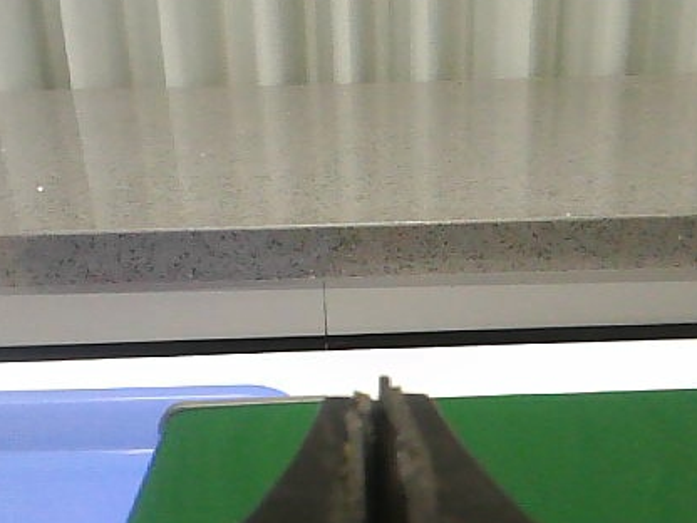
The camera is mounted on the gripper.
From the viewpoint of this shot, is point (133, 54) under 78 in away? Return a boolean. true
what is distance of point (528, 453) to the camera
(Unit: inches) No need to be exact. 14 in
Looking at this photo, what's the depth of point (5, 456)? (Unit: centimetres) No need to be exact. 48 cm
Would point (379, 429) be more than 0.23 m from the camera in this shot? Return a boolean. false
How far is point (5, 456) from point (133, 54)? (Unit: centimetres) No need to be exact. 73 cm
